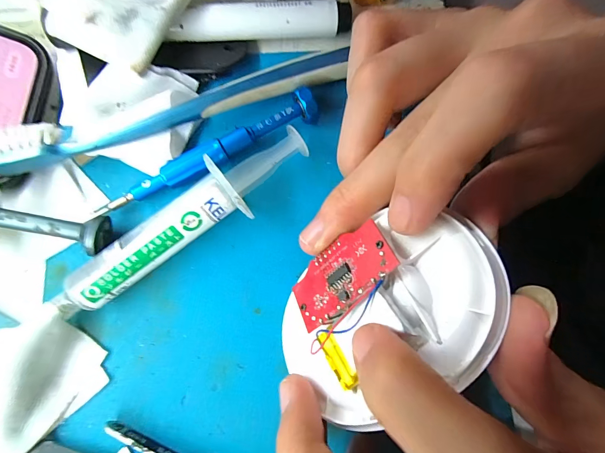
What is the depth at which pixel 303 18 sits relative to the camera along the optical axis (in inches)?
6.11

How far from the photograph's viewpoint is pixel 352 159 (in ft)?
0.41

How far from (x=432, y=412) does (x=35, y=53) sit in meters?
0.21

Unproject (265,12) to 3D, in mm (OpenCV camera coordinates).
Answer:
(-18, -101, 153)

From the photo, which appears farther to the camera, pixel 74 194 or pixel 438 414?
pixel 74 194

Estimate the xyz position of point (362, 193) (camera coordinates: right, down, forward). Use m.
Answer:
(0.021, -0.011, 0.113)

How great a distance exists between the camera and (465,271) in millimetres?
92

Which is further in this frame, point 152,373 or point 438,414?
point 152,373

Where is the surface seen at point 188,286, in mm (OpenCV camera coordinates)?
(-51, 27, 145)

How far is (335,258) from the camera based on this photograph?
0.383ft

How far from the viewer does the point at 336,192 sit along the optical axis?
119 millimetres

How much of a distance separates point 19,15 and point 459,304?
0.22 m

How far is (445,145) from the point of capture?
83 mm

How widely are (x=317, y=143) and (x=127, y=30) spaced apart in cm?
9.4

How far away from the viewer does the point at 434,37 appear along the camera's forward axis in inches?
4.68

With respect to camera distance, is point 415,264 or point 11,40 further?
point 11,40

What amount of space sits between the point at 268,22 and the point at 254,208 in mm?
90

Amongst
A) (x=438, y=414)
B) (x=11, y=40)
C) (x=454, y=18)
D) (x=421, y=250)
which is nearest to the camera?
(x=438, y=414)

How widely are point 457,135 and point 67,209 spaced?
164mm

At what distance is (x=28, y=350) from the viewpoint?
4.74 inches

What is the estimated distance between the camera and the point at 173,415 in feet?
0.44

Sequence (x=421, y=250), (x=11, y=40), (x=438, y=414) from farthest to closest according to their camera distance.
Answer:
(x=11, y=40), (x=421, y=250), (x=438, y=414)
